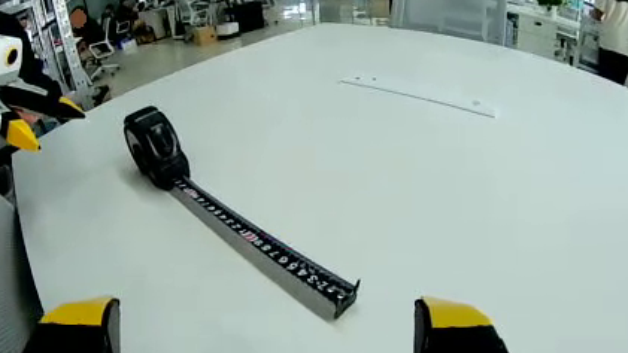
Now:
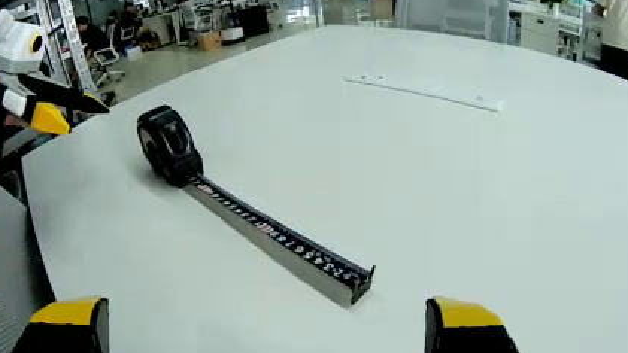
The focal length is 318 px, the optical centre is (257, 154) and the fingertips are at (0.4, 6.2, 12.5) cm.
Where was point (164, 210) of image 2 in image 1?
[150, 213]
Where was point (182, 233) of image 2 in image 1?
[167, 237]
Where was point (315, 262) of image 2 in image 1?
[299, 274]
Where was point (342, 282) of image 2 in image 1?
[326, 295]
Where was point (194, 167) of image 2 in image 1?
[180, 170]
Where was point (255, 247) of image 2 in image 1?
[239, 256]
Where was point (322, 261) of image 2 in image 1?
[307, 273]
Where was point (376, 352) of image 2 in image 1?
out of view
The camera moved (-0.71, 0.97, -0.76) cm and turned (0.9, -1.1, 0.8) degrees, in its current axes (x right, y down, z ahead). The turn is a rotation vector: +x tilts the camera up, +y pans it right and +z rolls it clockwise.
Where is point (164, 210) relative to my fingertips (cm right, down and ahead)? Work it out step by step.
Match in image 1: (150, 213)
Lens distortion: too large to triangulate
Estimated depth: about 32.8 cm
Right of the camera: about -9.9 cm
Down from the camera: about 6.0 cm
Offset = (right, down, depth) - fingertips = (-9.9, 6.0, 32.8) - (0.4, 6.2, 12.5) = (-10.3, -0.2, 20.3) cm
Is that point where the fingertips would close? no
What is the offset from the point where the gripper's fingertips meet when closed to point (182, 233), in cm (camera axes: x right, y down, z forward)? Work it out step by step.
Match in image 1: (167, 237)
Lens distortion: too large to triangulate
Estimated depth: about 29.4 cm
Right of the camera: about -7.2 cm
Down from the camera: about 7.6 cm
Offset = (right, down, depth) - fingertips = (-7.2, 7.6, 29.4) - (0.4, 6.2, 12.5) = (-7.6, 1.4, 16.9) cm
Is that point where the fingertips would close? no
